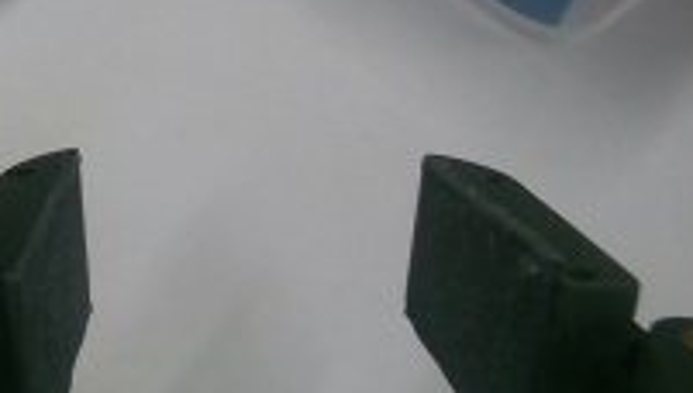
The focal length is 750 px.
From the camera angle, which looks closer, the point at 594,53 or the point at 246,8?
the point at 246,8

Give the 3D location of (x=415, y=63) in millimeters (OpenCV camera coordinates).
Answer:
(18, -38, 224)

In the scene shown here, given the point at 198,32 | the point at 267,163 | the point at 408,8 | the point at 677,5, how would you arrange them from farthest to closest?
the point at 677,5, the point at 408,8, the point at 198,32, the point at 267,163

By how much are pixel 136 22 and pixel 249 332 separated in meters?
0.099

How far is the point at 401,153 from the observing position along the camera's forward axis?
20.3 cm

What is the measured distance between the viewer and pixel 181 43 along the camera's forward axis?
20.7 cm

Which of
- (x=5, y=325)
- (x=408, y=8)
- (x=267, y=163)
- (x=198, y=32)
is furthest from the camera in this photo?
(x=408, y=8)

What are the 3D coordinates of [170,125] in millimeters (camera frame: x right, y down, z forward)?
(-46, -18, 190)

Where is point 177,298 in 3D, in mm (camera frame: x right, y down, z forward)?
(-38, 23, 162)

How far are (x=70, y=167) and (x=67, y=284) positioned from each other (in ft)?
0.058

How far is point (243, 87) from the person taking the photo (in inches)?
8.00

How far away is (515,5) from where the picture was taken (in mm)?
245

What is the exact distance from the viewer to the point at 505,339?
91 mm

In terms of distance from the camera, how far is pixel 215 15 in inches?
8.54

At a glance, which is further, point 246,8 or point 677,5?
point 677,5

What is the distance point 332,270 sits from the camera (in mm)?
177

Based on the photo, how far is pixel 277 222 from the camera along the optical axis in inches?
7.12

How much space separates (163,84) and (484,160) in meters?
0.087

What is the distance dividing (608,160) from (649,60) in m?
0.046

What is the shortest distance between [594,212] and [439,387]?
69mm

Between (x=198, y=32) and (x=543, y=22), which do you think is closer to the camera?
(x=198, y=32)

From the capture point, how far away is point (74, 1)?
207 millimetres
